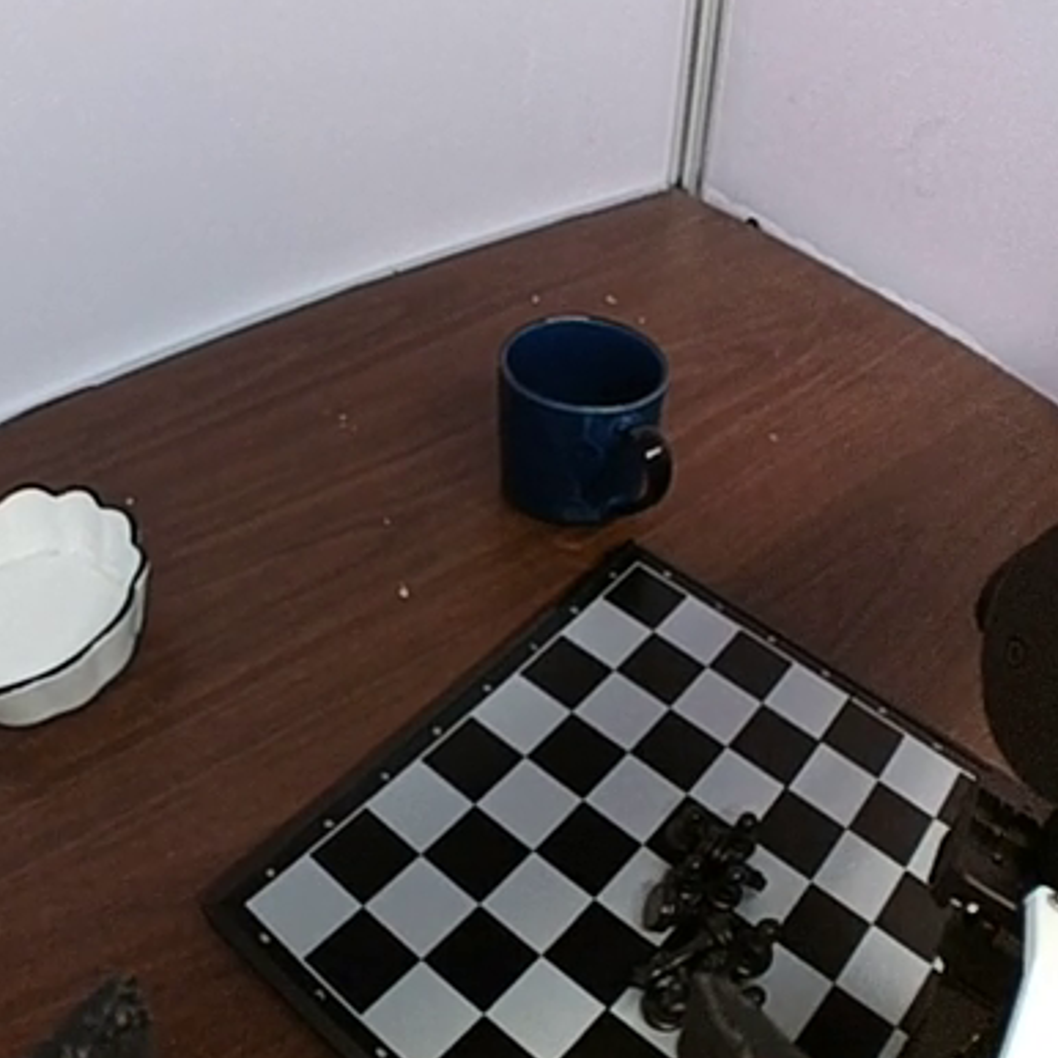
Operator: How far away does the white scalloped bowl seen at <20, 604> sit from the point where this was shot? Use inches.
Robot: 18.0 in.
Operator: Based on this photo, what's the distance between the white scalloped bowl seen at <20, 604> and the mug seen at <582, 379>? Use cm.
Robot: 33.4 cm.
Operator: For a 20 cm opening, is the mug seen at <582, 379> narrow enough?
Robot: Yes.
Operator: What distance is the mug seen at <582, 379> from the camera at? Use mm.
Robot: 517 mm.
